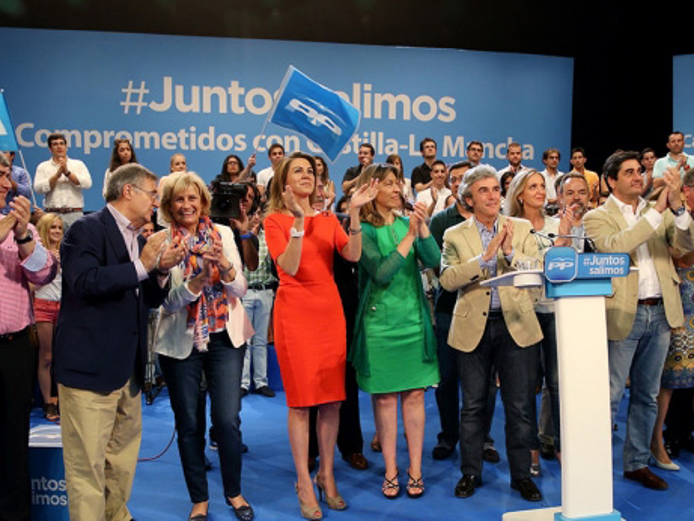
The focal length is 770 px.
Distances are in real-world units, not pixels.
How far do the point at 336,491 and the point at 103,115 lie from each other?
6460 millimetres

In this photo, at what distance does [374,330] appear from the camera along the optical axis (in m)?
3.93

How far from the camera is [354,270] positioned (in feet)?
14.6

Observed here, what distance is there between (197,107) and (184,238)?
6119 mm

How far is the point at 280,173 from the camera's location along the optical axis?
3.82 m

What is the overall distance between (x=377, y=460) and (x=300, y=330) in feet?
4.50

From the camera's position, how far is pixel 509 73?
9.97 m

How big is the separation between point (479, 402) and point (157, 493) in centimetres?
179

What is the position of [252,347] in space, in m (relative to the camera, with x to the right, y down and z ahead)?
(-0.79, 0.72, 6.50)

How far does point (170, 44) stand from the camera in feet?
30.2

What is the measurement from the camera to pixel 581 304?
2.55m

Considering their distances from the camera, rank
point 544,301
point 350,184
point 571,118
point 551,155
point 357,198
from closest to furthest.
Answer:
1. point 357,198
2. point 544,301
3. point 350,184
4. point 551,155
5. point 571,118

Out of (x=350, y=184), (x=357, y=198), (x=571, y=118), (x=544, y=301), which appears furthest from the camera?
(x=571, y=118)

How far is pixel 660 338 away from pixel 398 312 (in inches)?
57.6

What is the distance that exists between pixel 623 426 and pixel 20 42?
754 centimetres

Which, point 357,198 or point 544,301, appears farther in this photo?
point 544,301

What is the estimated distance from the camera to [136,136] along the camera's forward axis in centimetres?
914

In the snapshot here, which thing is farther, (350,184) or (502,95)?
(502,95)

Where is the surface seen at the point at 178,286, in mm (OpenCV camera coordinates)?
(-754, 118, 3502)

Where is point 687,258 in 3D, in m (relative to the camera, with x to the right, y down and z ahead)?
(1.94, -0.01, 4.35)

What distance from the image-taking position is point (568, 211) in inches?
143

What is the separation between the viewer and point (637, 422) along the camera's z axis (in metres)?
4.23
